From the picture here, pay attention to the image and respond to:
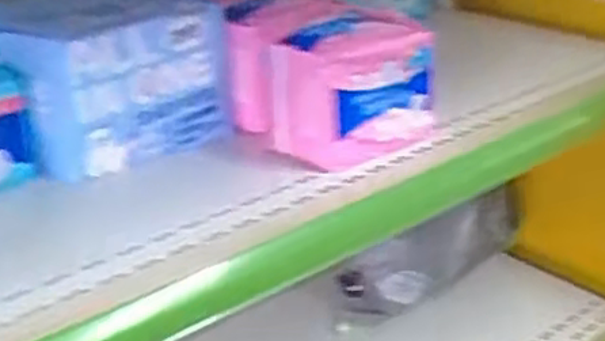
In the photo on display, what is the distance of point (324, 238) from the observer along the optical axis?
1.922ft

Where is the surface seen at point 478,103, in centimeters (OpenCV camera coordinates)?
(15.8, -5.9, 76.4)

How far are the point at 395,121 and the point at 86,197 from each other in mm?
242

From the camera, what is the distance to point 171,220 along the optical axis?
2.170 feet

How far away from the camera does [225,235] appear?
0.578 meters

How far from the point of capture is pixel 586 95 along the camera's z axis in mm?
788

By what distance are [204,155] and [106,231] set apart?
9.9 cm

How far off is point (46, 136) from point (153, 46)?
0.342ft

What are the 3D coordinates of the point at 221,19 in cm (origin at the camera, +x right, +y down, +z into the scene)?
(-6.4, -11.9, 69.2)

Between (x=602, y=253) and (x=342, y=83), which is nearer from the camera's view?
(x=342, y=83)

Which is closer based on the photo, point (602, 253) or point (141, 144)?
point (141, 144)

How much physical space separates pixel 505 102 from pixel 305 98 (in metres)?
0.232

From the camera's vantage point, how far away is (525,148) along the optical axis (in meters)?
0.706

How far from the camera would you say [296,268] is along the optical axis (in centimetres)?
57.1

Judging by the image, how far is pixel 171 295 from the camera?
1.711ft

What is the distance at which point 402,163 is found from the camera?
0.664 m

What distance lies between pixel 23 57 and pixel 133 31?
8.1 centimetres

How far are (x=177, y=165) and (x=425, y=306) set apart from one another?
1.444 feet

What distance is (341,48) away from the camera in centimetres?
62.9

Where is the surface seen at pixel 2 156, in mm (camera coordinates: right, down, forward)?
(-217, -9, 636)
